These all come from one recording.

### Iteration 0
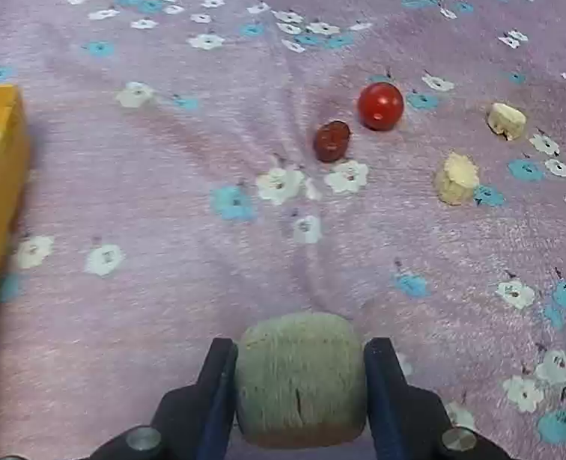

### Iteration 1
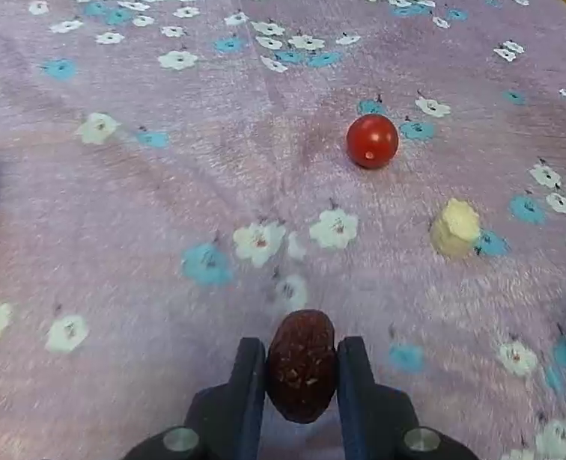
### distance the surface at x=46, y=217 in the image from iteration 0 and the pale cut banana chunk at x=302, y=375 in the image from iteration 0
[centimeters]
They're about 17.9 centimeters apart.


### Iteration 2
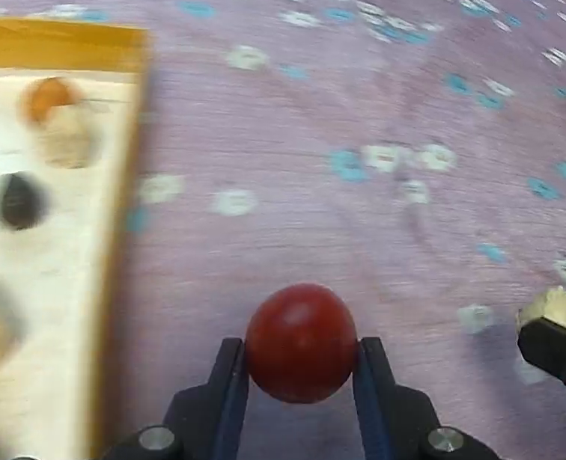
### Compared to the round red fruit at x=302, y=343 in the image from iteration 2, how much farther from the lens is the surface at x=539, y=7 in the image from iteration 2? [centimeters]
Approximately 43.3 centimeters.

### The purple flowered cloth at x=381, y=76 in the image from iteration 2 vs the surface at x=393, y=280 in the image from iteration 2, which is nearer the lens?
The surface at x=393, y=280 in the image from iteration 2 is the nearer one.


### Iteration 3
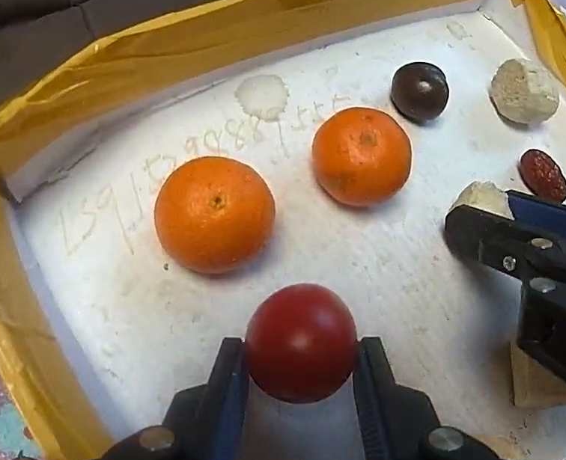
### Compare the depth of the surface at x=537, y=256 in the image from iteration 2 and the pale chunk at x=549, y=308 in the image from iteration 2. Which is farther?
The surface at x=537, y=256 in the image from iteration 2, I'd say.


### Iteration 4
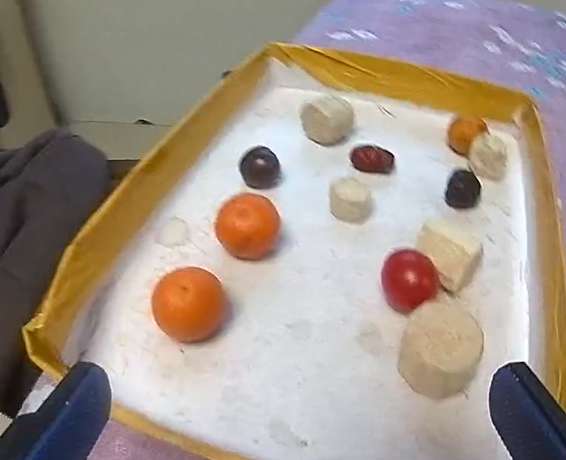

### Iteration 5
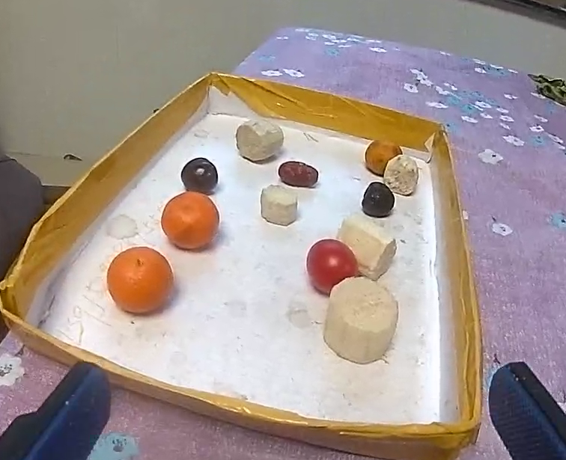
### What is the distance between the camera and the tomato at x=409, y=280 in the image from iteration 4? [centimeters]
I'd say 21.2 centimeters.

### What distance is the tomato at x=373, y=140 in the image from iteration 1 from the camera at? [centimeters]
24.0 centimeters or so.

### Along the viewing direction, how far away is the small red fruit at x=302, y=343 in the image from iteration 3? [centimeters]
10.6 centimeters.

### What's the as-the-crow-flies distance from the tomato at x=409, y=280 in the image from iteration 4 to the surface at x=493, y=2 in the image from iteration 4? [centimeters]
That's roughly 63.8 centimeters.

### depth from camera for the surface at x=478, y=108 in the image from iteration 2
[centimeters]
Roughly 32.4 centimeters.

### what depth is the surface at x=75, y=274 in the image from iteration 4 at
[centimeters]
20.3 centimeters, roughly.

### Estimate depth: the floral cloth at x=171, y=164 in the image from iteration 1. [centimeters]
23.6 centimeters, roughly.

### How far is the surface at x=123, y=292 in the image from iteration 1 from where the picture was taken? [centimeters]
About 19.2 centimeters.

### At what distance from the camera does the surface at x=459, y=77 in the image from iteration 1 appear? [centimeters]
I'd say 33.9 centimeters.

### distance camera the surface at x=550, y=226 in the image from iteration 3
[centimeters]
Close to 15.6 centimeters.

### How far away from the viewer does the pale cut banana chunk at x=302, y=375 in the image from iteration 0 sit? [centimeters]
Estimated at 9.7 centimeters.

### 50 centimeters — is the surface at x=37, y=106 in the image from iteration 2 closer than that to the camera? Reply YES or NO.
YES.

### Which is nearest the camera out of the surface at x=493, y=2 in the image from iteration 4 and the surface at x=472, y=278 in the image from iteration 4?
The surface at x=472, y=278 in the image from iteration 4 is in front.

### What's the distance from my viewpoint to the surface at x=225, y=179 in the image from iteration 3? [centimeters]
That's 12.6 centimeters.

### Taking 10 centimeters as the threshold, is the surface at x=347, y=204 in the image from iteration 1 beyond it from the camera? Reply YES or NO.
YES.

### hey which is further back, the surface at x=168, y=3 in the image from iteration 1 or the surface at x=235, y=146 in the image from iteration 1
The surface at x=168, y=3 in the image from iteration 1, by depth.

